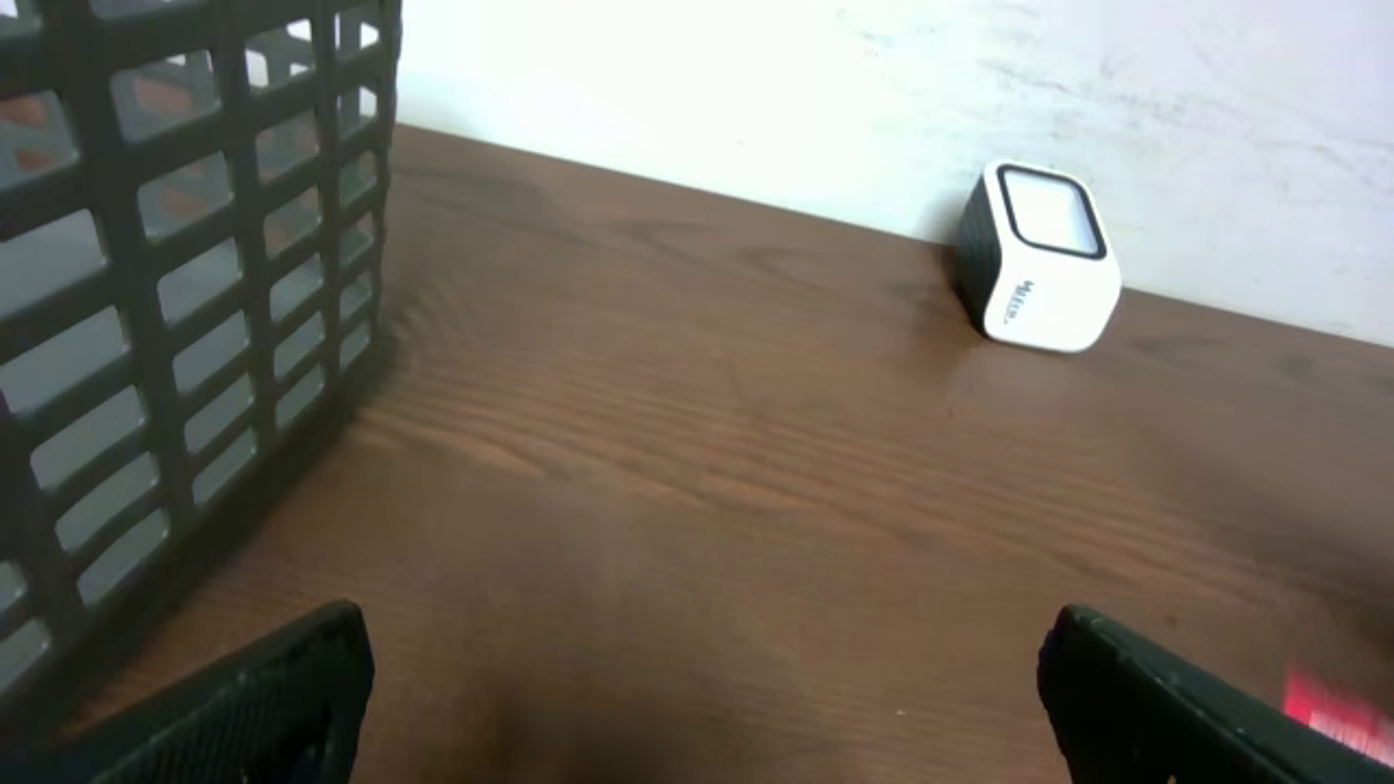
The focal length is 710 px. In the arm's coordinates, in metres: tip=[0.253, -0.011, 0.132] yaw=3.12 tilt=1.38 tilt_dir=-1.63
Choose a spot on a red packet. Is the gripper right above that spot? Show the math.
Red packet: at (1329, 711)
Going straight down, the gripper lands: below the image
Gap right in the image ≈ 0.302 m
Gap up in the image ≈ 0.101 m
Image right, in the arm's axes = (cos(yaw), sin(yaw)) = (cos(3.12), sin(3.12)) = (-1.000, 0.022)
Image up, in the arm's axes = (-sin(yaw), cos(yaw)) = (-0.022, -1.000)
Move = gap right × image right + gap up × image up = 0.302 × (-1.000, 0.022) + 0.101 × (-0.022, -1.000) = (-0.304, -0.094) m
Goal = tip + move = (0.253, -0.011) + (-0.304, -0.094) = (-0.051, -0.105) m
Length of the move = √((-0.304)² + (-0.094)²) = 0.318 m
Lined up (within 0.02 m)? 0.318 ≥ 0.02, so no
